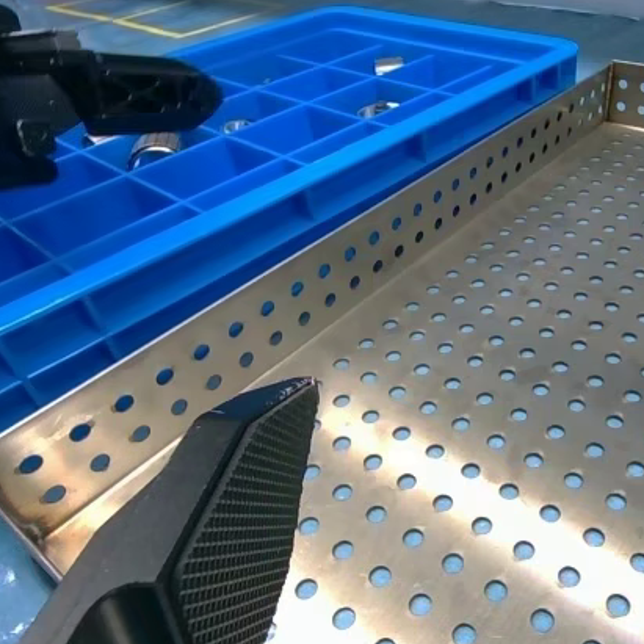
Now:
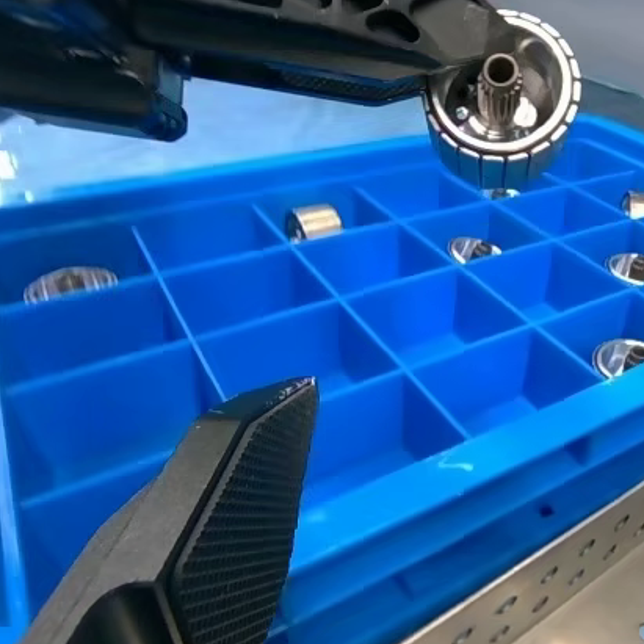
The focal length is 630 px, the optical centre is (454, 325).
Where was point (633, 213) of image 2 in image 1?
[377, 74]
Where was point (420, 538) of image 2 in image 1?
[188, 276]
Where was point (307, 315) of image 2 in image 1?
[95, 187]
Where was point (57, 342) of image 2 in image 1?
out of view
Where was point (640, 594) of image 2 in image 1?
[385, 308]
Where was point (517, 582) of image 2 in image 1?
[265, 289]
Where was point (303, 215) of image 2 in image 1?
hidden
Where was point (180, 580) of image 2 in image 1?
on the gripper
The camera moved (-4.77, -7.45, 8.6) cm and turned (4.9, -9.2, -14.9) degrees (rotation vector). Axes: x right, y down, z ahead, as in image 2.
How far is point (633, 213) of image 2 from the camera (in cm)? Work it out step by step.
Match in image 1: (377, 74)
Lens distortion: small
Without the rotation = (377, 74) rotated by (-4.9, 9.2, 14.9) degrees = (537, 136)
Disparity in x = 537 - 633 = -96 px
Pixels from centre = 537 - 454 = 83 px
Depth = (focal length × move right - pixels from centre × move ahead) / disparity = (630 × (-4.77) - 83 × 8.6) / (-96) = (-3005.1 - 713.8) / (-96) = -3718.9 / (-96) = 38.7 cm
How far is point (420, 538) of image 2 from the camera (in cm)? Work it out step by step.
Match in image 1: (188, 276)
Lens distortion: small
Without the rotation = (188, 276) rotated by (-4.9, 9.2, 14.9) degrees = (314, 280)
Disparity in y = 280 - 538 = -258 px
Pixels from centre = 280 - 325 = -45 px
Depth = (focal length × move down - pixels from centre × move ahead) / disparity = (630 × (-7.45) - (-45) × 8.6) / (-258) = (-4693.5 - (-387)) / (-258) = -4306.5 / (-258) = 16.7 cm
